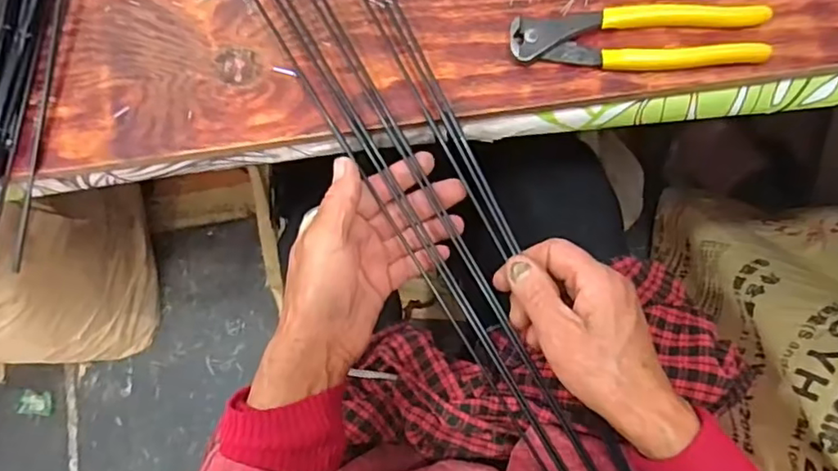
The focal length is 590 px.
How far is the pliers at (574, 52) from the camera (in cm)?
38.9
